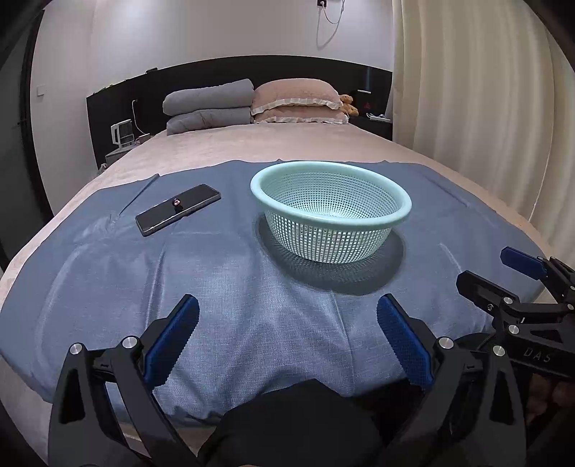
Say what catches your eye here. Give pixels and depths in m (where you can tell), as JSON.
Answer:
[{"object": "dark flat tray", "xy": [178, 214], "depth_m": 0.344}, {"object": "blue cloth", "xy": [233, 295], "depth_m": 0.222}, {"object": "thin dark stick", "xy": [142, 190], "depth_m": 0.448}, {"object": "pale green mesh basket", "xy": [330, 212]}]

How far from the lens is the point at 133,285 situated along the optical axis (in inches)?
8.60

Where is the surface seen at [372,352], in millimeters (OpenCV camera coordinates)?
(81, 113, 176)

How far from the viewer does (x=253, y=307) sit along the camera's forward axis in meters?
0.21

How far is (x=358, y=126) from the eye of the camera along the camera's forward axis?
1.61 metres

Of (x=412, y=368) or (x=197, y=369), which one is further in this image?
(x=197, y=369)

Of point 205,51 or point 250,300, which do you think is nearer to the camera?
point 250,300

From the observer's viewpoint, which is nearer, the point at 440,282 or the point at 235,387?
the point at 235,387

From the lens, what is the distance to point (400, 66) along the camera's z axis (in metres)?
1.23

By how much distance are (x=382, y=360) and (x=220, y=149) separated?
0.76m

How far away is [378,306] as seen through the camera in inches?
4.25

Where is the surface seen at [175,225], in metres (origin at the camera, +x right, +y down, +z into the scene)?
(-0.182, -0.013, 0.331)

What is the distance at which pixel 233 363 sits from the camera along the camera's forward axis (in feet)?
0.56

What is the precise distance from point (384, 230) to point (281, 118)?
1.42m

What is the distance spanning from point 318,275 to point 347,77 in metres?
2.02

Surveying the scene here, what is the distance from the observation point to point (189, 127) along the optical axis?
1.24 m

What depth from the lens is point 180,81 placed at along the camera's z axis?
1.36 meters

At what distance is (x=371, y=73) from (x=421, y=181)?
70.34 inches
